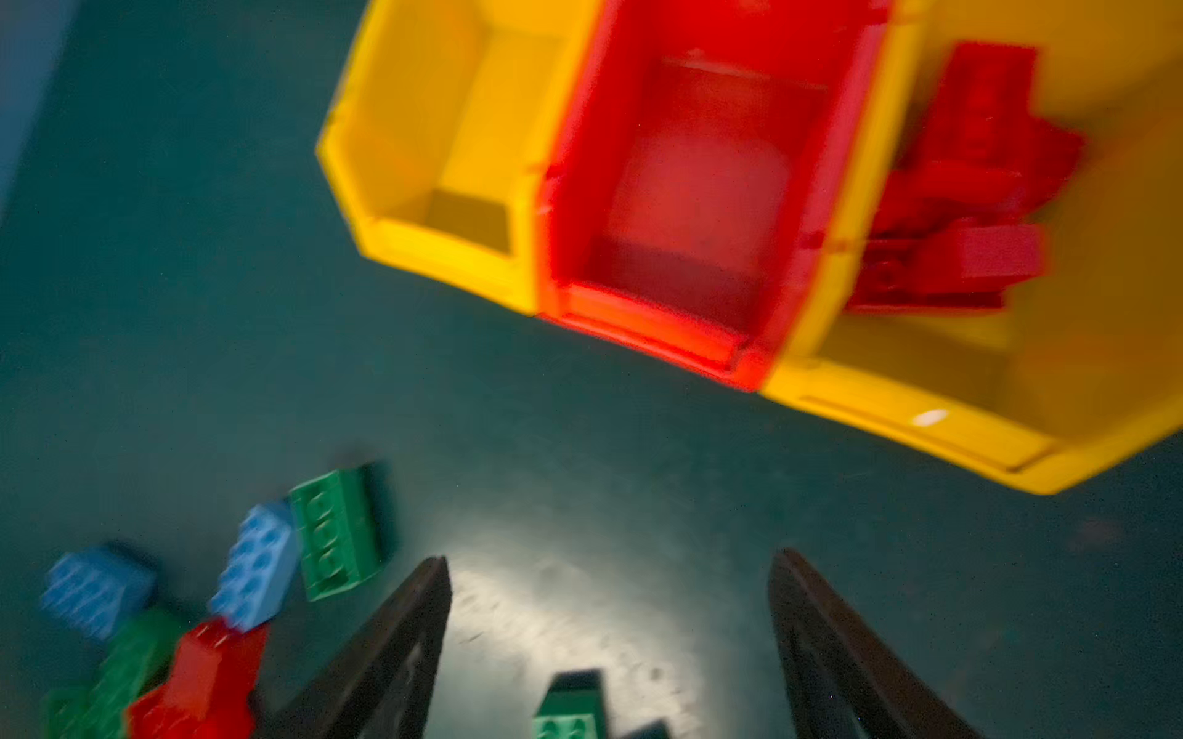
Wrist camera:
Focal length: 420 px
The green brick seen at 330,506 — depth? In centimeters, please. 25.3 cm from the camera.
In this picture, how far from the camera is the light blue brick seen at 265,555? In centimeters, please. The camera is 26.2 cm from the light blue brick seen at 265,555.
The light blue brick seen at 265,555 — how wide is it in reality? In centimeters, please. I'd say 4.0 cm.
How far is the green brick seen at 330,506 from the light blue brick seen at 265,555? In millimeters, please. It's about 58 mm.
